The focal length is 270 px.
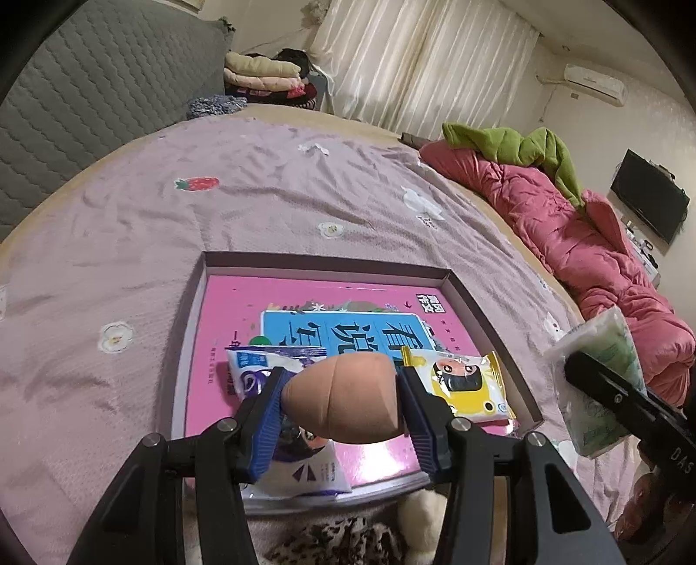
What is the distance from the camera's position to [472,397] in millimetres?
206

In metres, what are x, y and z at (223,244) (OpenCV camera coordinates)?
(-0.145, -0.071, 0.292)

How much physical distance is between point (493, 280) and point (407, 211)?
203 millimetres

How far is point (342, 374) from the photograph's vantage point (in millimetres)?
98

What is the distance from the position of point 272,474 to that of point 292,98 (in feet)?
6.126

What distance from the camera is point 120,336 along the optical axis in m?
0.168

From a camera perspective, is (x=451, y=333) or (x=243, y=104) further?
(x=243, y=104)

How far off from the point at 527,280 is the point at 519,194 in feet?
1.568

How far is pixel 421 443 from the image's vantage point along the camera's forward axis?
77 millimetres

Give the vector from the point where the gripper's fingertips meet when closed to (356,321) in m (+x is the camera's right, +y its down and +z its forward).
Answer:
(0.011, -0.017, 0.131)

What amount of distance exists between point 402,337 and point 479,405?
10.3 centimetres

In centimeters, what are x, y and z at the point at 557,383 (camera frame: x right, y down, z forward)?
(12.4, 4.7, 11.4)

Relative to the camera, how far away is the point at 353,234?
0.365 m

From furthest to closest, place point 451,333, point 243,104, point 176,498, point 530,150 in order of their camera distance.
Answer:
point 243,104, point 530,150, point 451,333, point 176,498

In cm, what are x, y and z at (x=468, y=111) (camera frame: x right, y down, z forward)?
(134.9, -209.5, 212.4)

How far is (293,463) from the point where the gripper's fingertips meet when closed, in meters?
0.066

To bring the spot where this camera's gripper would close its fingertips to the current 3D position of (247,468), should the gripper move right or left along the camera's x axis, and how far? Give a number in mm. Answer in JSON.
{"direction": "left", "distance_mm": 27}

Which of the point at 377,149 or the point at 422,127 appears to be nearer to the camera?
the point at 377,149

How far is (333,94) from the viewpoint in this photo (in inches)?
78.00

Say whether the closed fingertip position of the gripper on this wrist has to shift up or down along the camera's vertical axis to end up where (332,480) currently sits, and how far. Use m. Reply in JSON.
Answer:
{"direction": "down", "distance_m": 0.071}

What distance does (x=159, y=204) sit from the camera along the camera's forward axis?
299 mm

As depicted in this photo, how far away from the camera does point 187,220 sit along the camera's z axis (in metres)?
0.296

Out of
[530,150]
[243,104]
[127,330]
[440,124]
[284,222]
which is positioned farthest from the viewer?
[440,124]

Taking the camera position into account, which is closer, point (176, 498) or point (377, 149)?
point (176, 498)

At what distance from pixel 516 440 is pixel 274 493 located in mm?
126

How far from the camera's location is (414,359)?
224 mm

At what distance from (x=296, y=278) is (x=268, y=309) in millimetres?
55
